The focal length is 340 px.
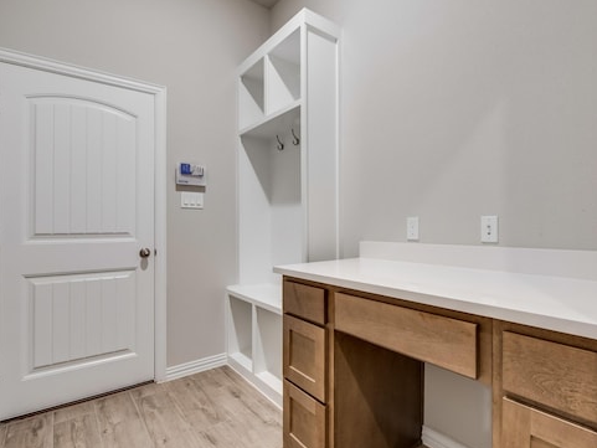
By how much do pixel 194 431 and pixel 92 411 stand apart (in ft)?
2.22

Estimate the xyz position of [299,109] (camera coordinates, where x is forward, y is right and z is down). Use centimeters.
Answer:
(203, 1, -69)

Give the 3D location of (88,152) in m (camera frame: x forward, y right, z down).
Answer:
(2.11, -1.27, -0.44)

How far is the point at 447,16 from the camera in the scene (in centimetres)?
153

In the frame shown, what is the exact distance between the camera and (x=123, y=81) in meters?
2.22

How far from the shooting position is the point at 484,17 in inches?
54.9

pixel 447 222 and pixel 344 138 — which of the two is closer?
pixel 447 222

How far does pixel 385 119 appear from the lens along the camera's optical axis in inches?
71.7

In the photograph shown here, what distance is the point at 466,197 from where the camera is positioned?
4.79 ft

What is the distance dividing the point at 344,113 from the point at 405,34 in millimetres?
539

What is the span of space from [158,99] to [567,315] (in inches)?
97.3

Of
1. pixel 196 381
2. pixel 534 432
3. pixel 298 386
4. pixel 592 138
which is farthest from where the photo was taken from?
pixel 196 381

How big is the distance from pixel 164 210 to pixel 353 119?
1.39 meters

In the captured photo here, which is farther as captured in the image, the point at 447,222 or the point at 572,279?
the point at 447,222

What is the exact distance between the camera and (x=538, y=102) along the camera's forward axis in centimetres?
123

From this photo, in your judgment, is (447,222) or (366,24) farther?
(366,24)

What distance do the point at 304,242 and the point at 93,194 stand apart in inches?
52.3

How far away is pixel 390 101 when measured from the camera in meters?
1.80

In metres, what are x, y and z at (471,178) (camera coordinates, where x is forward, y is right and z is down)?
(1.44, 0.76, -0.20)

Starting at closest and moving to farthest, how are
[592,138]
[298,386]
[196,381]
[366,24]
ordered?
[592,138] → [298,386] → [366,24] → [196,381]

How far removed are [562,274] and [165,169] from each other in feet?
7.44

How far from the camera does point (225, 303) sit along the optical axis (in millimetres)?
2623

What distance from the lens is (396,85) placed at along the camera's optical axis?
176 centimetres
